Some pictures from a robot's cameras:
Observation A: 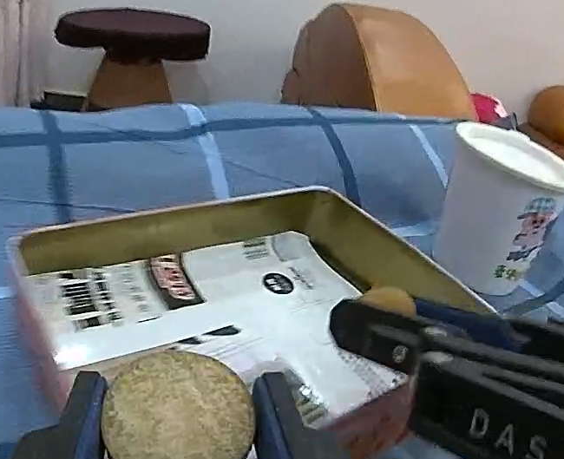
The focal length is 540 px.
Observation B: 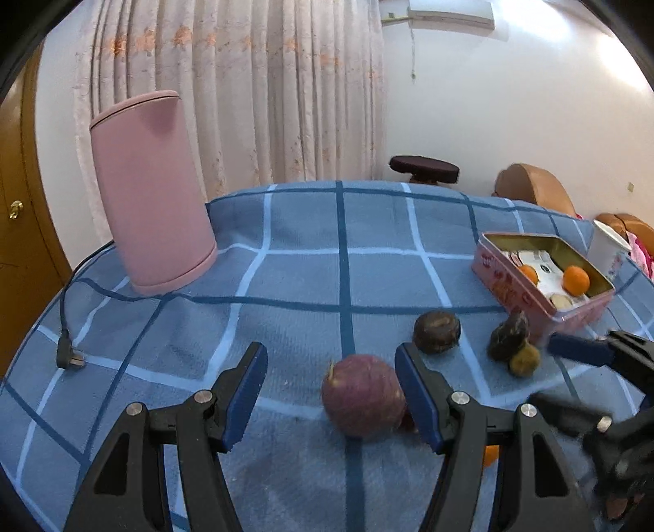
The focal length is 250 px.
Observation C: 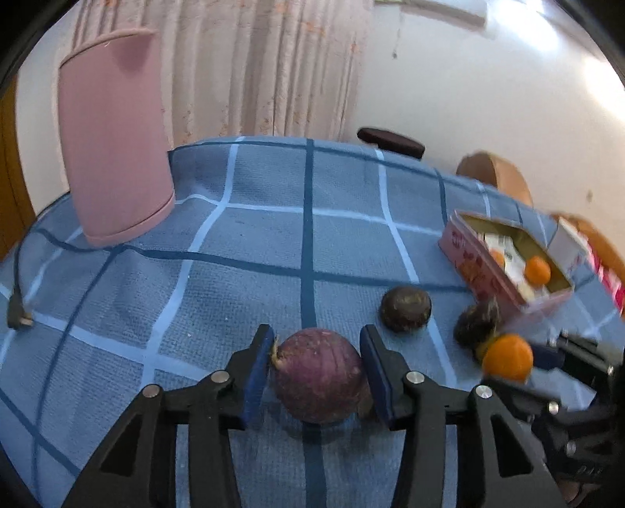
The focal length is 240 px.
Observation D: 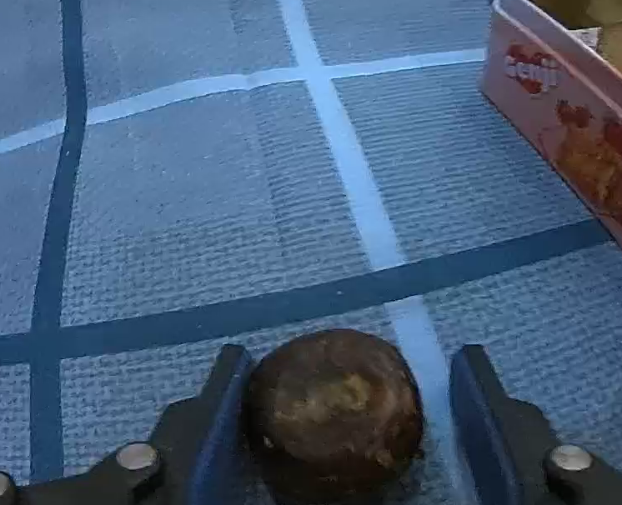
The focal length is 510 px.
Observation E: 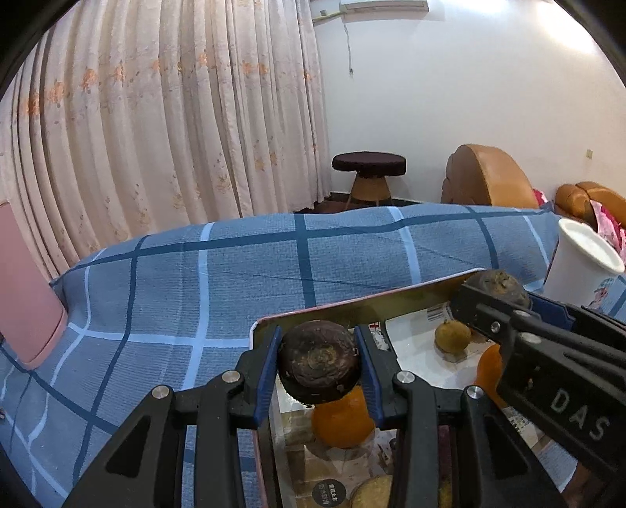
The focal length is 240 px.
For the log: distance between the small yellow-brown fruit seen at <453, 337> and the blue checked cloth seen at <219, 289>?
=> 210 millimetres.
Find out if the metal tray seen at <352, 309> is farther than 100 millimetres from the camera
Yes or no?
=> Yes.
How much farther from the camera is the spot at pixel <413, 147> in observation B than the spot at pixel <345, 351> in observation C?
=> 2086 millimetres.
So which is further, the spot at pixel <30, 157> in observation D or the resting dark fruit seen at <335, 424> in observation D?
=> The spot at pixel <30, 157> in observation D.
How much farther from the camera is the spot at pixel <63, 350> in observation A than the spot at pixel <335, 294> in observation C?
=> 37 millimetres.
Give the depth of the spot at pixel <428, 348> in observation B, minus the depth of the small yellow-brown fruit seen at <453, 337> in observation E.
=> 28 millimetres.
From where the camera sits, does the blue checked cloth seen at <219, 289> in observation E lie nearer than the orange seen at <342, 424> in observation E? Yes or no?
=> No.
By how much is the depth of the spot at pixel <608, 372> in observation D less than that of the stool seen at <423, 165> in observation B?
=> 1671 millimetres.
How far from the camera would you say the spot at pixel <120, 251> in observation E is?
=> 242 millimetres.
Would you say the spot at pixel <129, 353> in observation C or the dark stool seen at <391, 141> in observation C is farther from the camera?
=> The dark stool seen at <391, 141> in observation C.
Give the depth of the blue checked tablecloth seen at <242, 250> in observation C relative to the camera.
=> 211 millimetres.
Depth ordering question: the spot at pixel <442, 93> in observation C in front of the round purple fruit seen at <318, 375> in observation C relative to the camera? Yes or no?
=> No.
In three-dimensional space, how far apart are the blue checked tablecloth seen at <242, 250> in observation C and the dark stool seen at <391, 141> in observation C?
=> 1937 millimetres.
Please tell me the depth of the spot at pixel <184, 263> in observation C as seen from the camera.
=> 187 millimetres.
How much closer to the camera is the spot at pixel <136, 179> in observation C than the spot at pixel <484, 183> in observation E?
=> 664 millimetres.
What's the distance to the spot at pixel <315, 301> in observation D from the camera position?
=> 140 millimetres.
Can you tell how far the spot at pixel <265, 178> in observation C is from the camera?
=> 287 millimetres.
